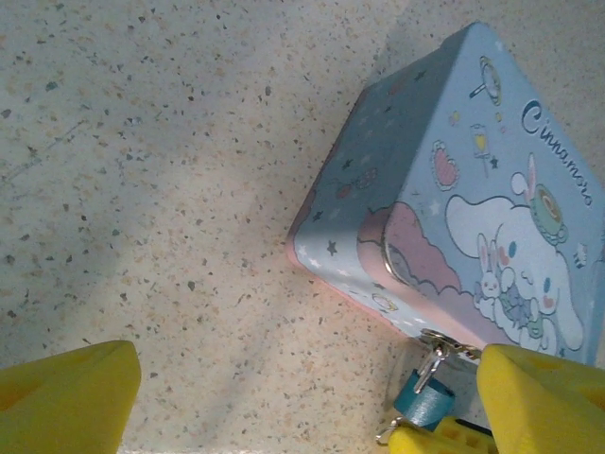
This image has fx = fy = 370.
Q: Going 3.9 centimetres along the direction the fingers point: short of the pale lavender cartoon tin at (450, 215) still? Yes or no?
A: Yes.
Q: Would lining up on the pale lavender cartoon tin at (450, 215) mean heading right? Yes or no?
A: Yes.
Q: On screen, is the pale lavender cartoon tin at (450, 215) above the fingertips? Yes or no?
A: Yes.
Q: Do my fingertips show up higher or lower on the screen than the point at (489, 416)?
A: Higher.
